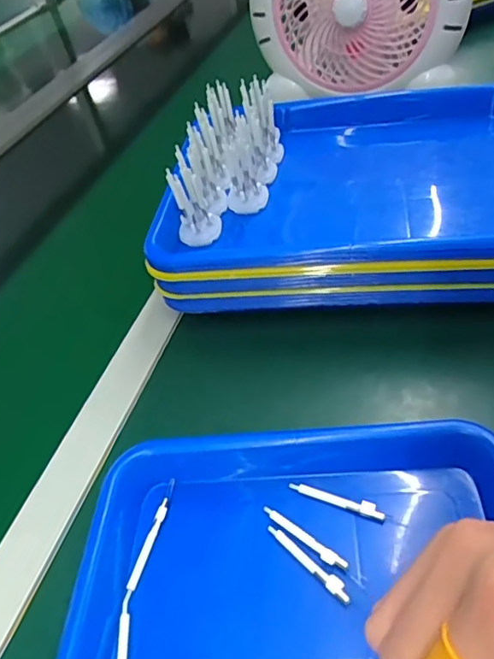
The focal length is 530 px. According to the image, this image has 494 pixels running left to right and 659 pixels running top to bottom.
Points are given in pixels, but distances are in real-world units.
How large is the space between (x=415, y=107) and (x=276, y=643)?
1.507ft

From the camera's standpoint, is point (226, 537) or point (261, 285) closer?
point (226, 537)

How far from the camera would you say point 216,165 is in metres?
0.48

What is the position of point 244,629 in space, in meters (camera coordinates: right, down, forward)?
(-0.001, 0.160, 0.293)

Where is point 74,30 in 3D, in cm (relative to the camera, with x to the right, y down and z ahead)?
(-54.6, -95.1, 166.3)

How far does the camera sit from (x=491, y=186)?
426 mm

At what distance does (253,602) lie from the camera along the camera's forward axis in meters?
0.30

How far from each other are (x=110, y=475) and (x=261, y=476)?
99 mm

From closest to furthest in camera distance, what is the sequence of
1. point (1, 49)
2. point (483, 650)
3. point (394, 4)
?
point (483, 650)
point (394, 4)
point (1, 49)

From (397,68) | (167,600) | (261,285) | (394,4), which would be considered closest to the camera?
(167,600)

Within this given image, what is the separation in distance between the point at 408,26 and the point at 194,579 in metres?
0.60

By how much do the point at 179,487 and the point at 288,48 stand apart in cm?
50.0

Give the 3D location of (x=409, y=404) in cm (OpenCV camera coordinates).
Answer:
(11.4, 5.2, 37.0)

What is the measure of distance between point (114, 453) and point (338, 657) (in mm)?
191

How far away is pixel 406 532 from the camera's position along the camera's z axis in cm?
31.3

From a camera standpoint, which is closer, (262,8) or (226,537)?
(226,537)

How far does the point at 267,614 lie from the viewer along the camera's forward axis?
29.5 cm

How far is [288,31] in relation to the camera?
1.973ft

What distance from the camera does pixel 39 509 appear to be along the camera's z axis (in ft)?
1.19

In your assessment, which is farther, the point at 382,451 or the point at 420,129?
the point at 420,129

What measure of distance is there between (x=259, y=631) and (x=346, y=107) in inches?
17.77

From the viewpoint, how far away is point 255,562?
313mm

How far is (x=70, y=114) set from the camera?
136.4 cm
